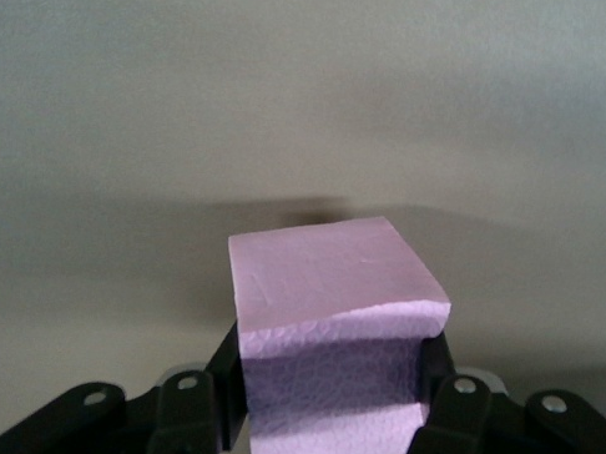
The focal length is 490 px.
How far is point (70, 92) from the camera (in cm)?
19.0
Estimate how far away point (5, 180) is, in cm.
19.6
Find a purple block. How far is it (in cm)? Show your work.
Location: (338, 304)
Edges: (242, 357), (427, 337)
Apparent span = sqrt((427 - 242)^2 + (357 - 337)^2) = 186 px
Actual span ≈ 5.0 cm
Distance = focal length * actual span / apparent span = 490 * 5.0 / 186 = 13.2 cm
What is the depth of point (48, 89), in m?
0.188
